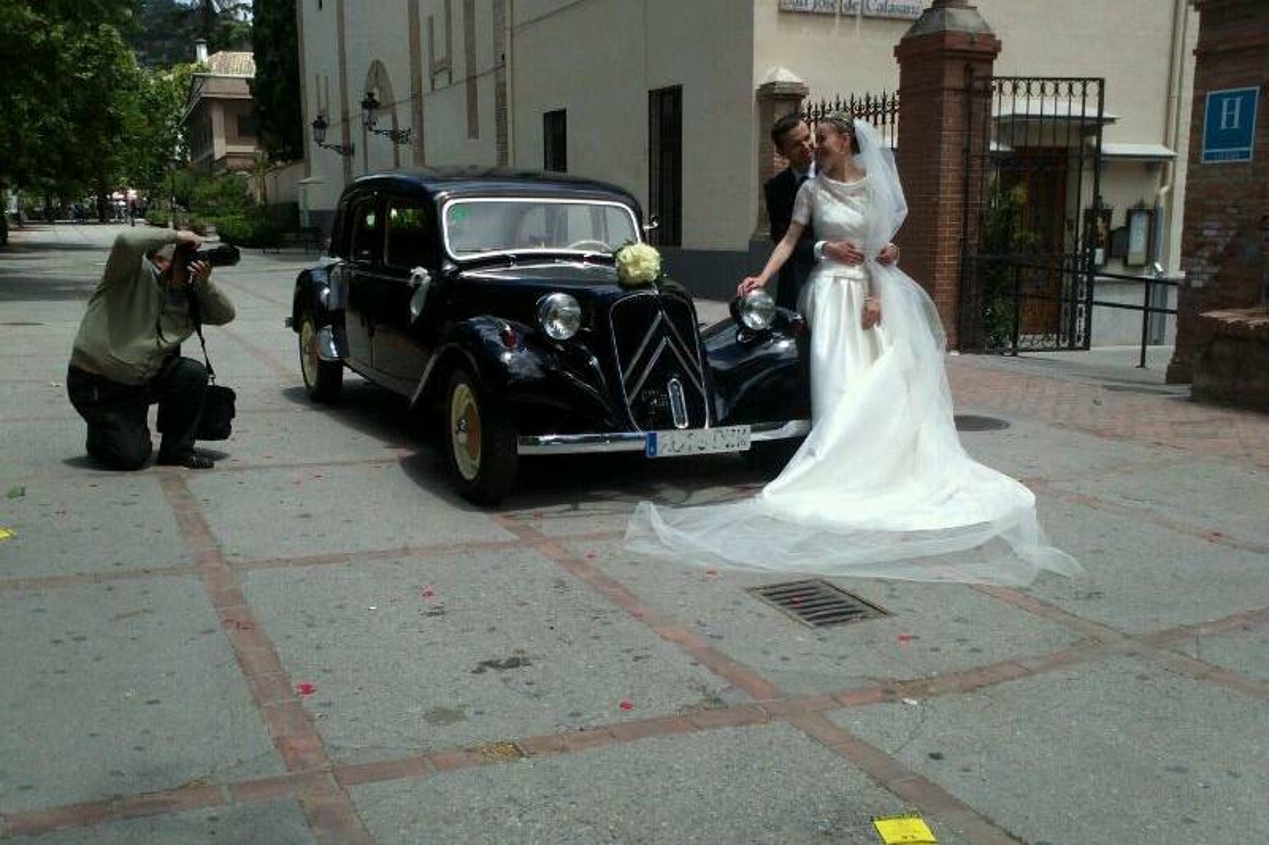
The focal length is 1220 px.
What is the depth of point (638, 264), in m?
6.87
